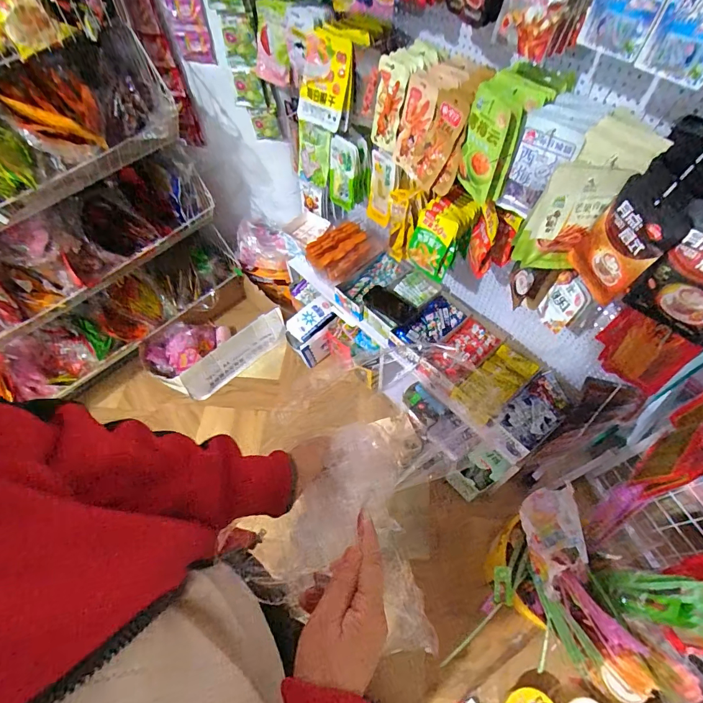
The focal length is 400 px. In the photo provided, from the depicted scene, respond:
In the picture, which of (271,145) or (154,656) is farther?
(271,145)

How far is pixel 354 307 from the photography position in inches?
47.37

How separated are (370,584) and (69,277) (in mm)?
1199

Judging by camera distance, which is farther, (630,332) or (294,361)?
(294,361)

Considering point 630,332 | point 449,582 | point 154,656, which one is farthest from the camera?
point 449,582

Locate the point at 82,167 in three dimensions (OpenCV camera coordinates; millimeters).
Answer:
(-654, -449, 973)

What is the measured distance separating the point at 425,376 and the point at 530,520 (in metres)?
0.430

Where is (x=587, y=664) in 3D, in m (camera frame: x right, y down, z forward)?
(0.542, 0.721, 0.919)

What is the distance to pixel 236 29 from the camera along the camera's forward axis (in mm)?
903

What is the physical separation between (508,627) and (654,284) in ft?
3.204

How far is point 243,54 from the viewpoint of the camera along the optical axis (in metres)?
0.954

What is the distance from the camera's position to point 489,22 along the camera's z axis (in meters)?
0.625

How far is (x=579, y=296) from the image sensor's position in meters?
0.702

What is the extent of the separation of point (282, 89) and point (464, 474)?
1135 millimetres

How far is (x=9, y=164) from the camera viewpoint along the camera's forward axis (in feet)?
2.804

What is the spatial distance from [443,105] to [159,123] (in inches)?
27.60

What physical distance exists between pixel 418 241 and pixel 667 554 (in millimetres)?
1001

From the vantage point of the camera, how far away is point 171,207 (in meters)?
1.224

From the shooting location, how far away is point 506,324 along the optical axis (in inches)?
44.95

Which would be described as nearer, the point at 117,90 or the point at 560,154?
the point at 560,154

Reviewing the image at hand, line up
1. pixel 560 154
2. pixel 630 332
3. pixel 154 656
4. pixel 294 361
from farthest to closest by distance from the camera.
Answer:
pixel 294 361, pixel 630 332, pixel 560 154, pixel 154 656

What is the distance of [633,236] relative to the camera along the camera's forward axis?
545mm

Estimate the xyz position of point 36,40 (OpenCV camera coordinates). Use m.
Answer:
(-0.687, -0.679, 0.871)
